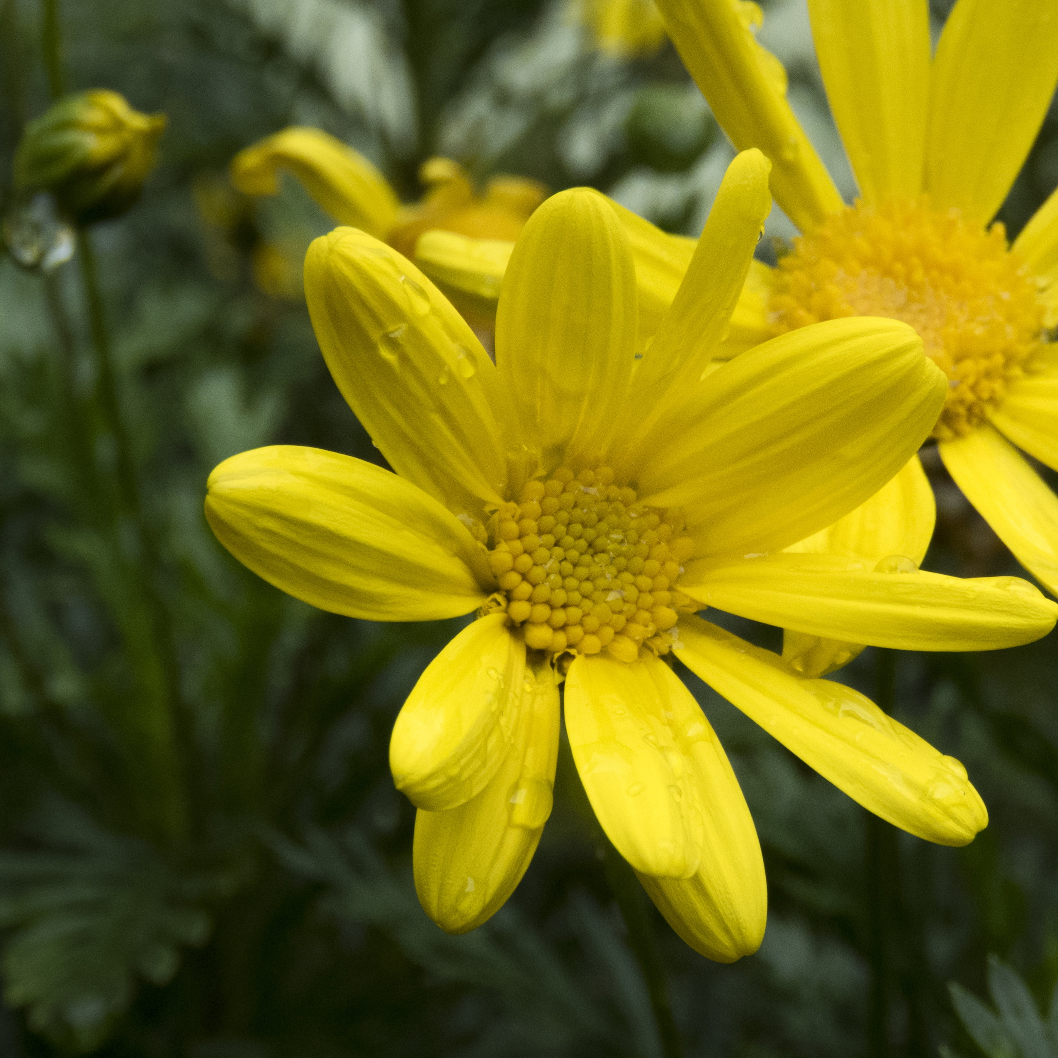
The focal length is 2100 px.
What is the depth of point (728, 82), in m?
0.120
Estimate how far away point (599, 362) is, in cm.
10.8
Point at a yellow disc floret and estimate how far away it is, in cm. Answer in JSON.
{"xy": [922, 295], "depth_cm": 12.5}
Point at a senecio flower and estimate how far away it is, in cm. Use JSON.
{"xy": [612, 549], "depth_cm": 11.1}
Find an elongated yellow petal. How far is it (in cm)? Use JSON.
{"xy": [721, 31], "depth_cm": 11.8}
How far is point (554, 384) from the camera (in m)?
0.109
